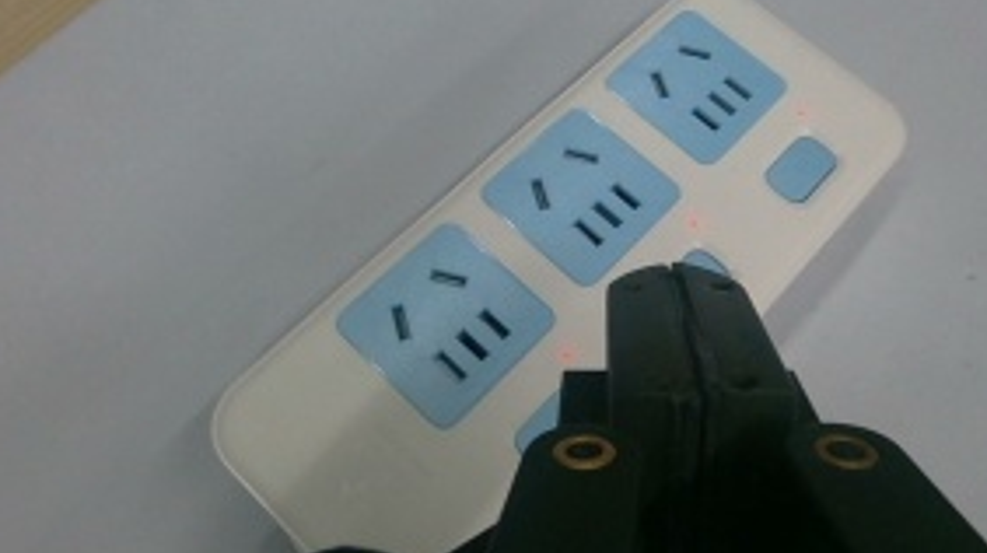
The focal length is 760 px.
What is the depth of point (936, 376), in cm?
19.7
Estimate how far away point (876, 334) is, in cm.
20.0
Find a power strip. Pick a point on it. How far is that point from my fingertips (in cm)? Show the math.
Where the fingertips would meet: pixel (663, 330), depth: about 11.4 cm
Power strip: pixel (708, 152), depth: about 18.1 cm
Ahead = object depth - fingertip depth = 18.1 - 11.4 = 6.7 cm
Right of the fingertips: about 1.7 cm
Down from the fingertips: about -3.8 cm
Distance = sqrt(ahead^2 + right^2 + down^2) = sqrt(6.7^2 + 1.7^2 + (-3.8)^2) = 7.9 cm
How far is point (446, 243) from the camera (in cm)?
16.7
